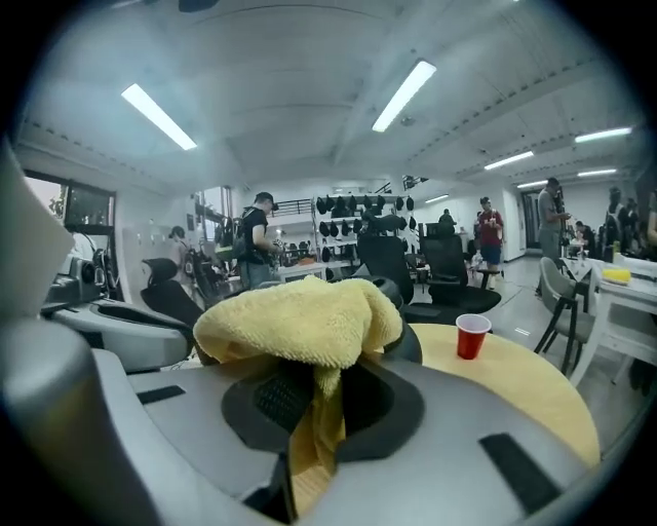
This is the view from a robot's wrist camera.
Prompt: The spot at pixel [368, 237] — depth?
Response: The camera is 40.7in from the spot at pixel [368, 237].

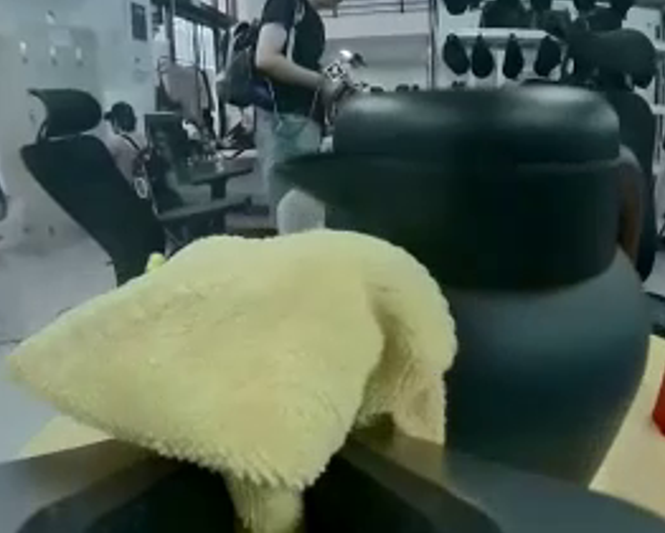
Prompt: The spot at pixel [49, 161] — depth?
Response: The camera is 36.9in from the spot at pixel [49, 161].

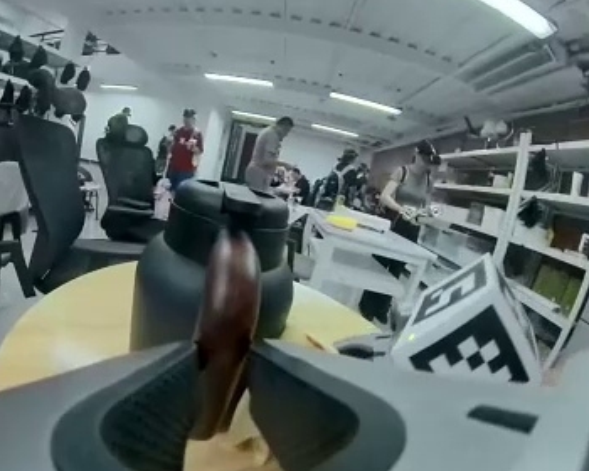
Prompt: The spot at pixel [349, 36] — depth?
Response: The camera is 106.1in from the spot at pixel [349, 36].

